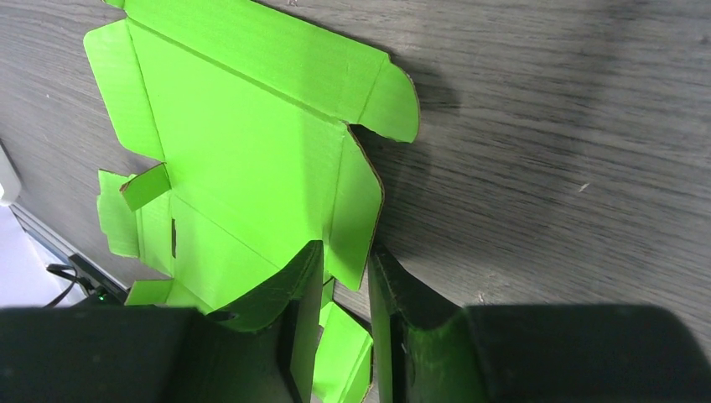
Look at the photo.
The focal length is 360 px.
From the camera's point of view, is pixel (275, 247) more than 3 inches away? yes
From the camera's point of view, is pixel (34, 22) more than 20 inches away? no
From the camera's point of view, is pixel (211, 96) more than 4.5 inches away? yes
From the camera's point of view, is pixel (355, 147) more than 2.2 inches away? yes
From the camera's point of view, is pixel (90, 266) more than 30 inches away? no
